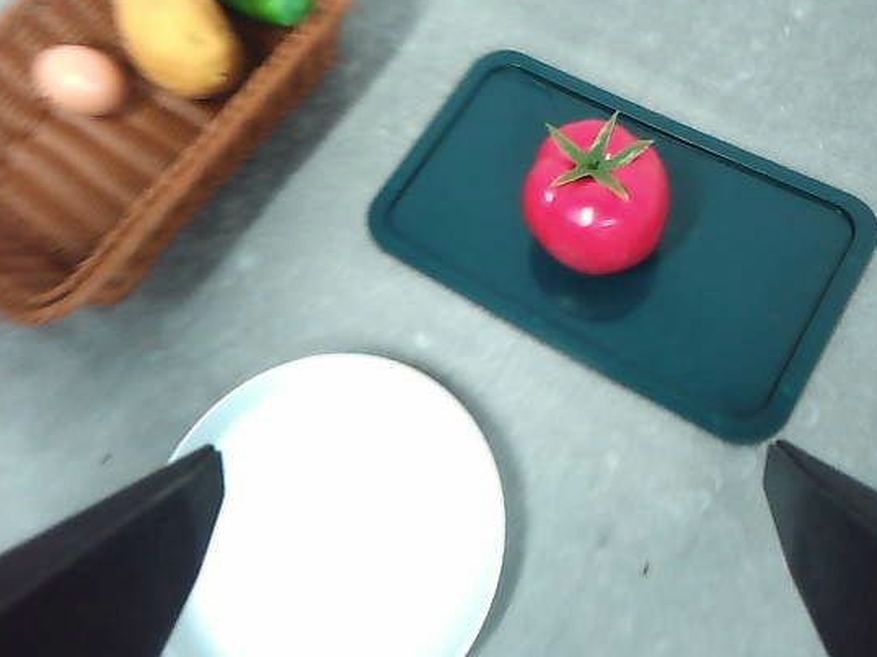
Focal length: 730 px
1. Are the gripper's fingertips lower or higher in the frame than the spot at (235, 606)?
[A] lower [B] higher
B
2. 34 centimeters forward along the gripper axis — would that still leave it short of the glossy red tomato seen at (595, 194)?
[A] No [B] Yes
A
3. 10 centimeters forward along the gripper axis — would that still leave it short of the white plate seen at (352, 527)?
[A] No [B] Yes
B
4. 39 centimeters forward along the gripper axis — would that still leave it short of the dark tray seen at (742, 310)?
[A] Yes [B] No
B
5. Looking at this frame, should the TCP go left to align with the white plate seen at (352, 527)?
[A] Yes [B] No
A
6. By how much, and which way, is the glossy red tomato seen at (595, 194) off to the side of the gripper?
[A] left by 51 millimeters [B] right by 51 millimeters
B
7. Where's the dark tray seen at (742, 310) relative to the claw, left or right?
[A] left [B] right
B
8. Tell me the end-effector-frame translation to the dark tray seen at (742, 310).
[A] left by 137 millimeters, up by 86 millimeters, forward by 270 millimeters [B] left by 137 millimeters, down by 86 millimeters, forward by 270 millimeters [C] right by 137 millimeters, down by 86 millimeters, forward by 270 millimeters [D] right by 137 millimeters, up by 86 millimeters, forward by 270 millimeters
C
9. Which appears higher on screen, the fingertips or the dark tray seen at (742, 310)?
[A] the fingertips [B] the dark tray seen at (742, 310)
B
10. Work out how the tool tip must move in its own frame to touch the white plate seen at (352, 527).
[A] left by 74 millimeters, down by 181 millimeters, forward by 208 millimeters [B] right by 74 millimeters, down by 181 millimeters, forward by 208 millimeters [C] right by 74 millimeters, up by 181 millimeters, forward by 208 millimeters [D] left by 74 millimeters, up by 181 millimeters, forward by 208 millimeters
A
